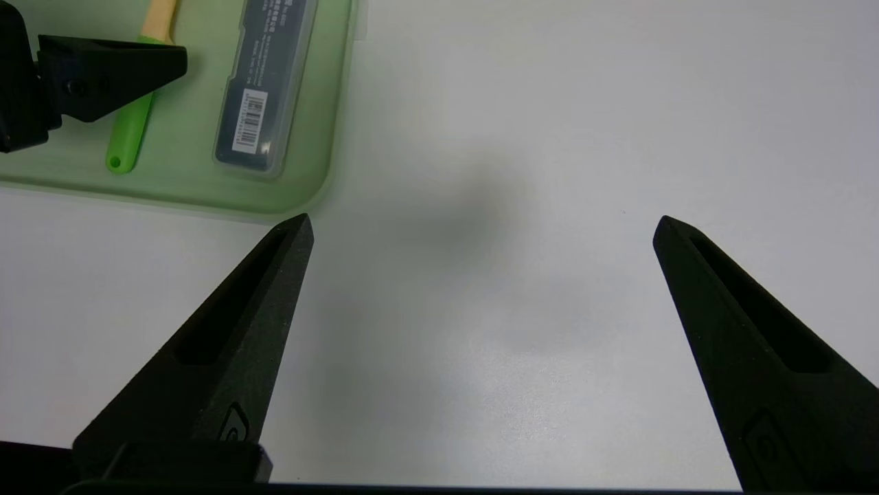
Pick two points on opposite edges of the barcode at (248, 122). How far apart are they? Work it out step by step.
Actual size ~ 3.4 cm
Edge pixels: (243, 152), (255, 90)
Size in the image = sqrt((255 - 243)**2 + (152 - 90)**2) = 63 px
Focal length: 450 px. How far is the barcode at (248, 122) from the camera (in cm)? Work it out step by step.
Distance from the camera = focal length * actual size / size in the image = 450 * 3.4 / 63 = 24.3 cm
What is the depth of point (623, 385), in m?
0.251
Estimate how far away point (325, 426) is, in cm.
25.1
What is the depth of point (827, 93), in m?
0.257
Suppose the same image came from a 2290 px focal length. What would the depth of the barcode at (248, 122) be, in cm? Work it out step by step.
Distance from the camera = focal length * actual size / size in the image = 2290 * 3.4 / 63 = 123.6 cm
